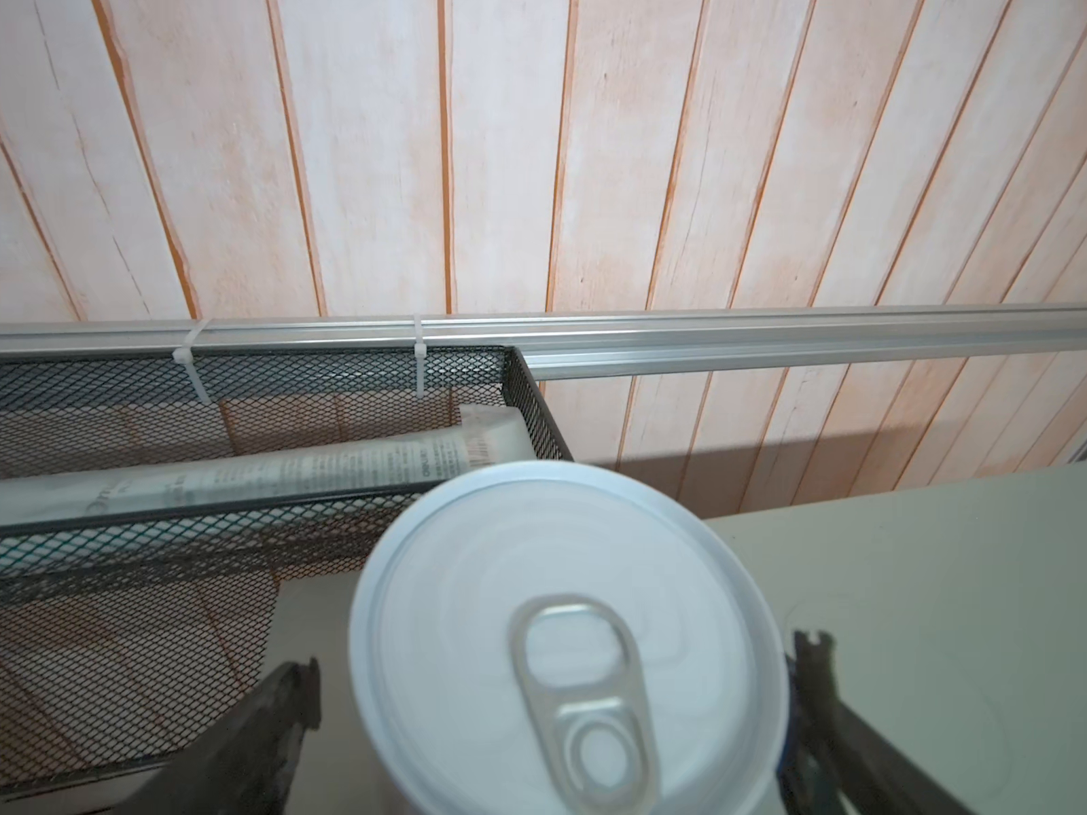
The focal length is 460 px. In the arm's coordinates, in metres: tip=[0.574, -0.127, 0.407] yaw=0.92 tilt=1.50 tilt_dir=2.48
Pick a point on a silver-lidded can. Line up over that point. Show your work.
Silver-lidded can: pixel (569, 674)
Where the gripper would land: (527, 684)
Error right in the picture: about 0.006 m
Error up in the picture: about -0.011 m (measured in the arm's xy plane; from this camera angle, the point appears above the landing spot)
Picture right, in the arm's axes = (cos(yaw), sin(yaw)) = (cos(0.92), sin(0.92)) = (0.606, 0.796)
Picture up, in the arm's axes = (-sin(yaw), cos(yaw)) = (-0.796, 0.606)
Move = error right * picture right + error up * picture up = 0.006 * (0.606, 0.796) + (-0.011) * (-0.796, 0.606) = (0.012, -0.002) m
New position = tip + move = (0.574, -0.127) + (0.012, -0.002) = (0.586, -0.129) m
Distance to move = sqrt(0.012^2 + (-0.002)^2) = 0.012 m
Already lined up (within 0.02 m)? 0.012 < 0.02, so yes
